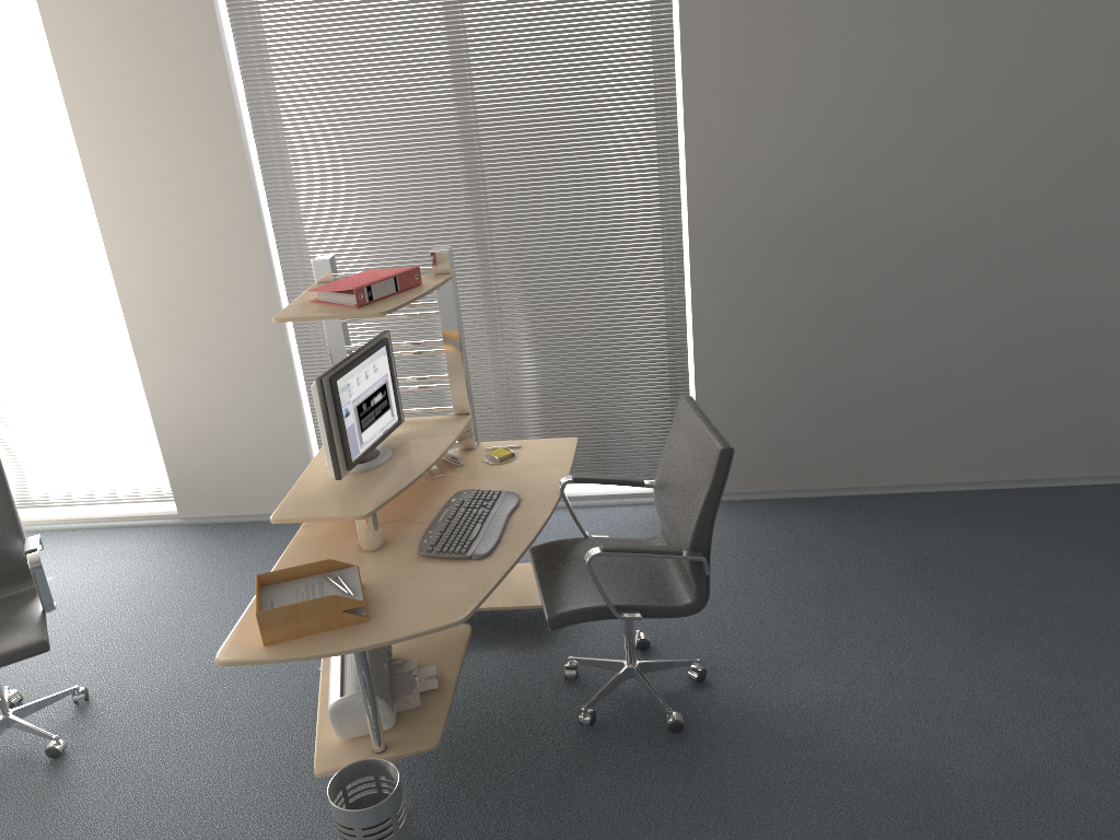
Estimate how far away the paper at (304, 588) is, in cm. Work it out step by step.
Edges: (259, 593), (360, 582)
Real span ≈ 30.7 cm
Span in pixels = √((360 - 259)² + (593 - 582)²) = 102 px
Focal length ≈ 970 px
Distance from the camera = focal length · real span / span in pixels = 970 · 30.7 / 102 = 292.0 cm
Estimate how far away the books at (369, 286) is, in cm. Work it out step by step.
Edges: (318, 301), (419, 267)
Real span ≈ 39.0 cm
Span in pixels = √((419 - 318)² + (301 - 267)²) = 107 px
Distance from the camera = focal length · real span / span in pixels = 970 · 39.0 / 107 = 353.6 cm
